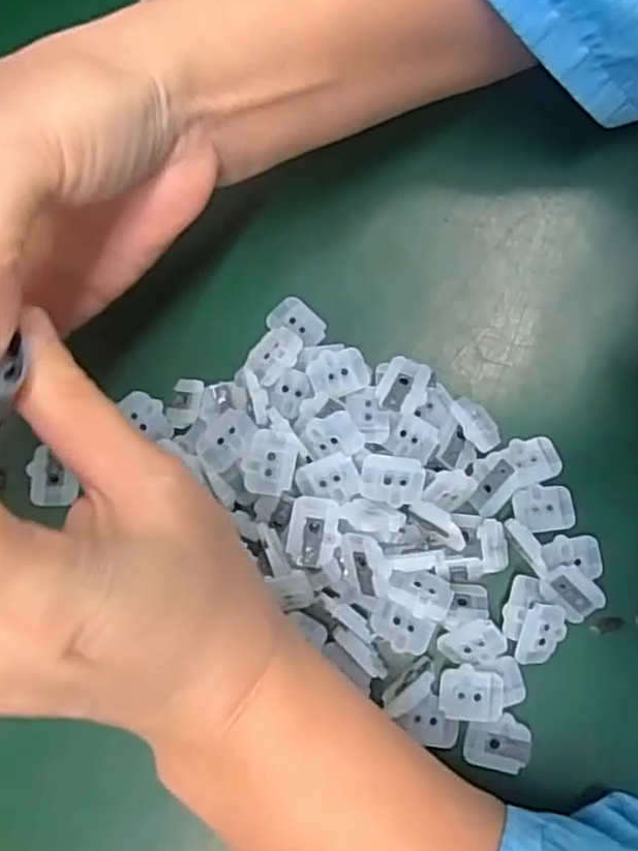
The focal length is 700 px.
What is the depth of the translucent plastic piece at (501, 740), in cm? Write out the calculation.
Edge pixels: (462, 744), (532, 744)
Real span ≈ 2.4 cm
Apparent span = 532 − 462 = 70 px
Depth = focal length × real span ÷ apparent span = 700 × 2.4 ÷ 70 = 24.0 cm
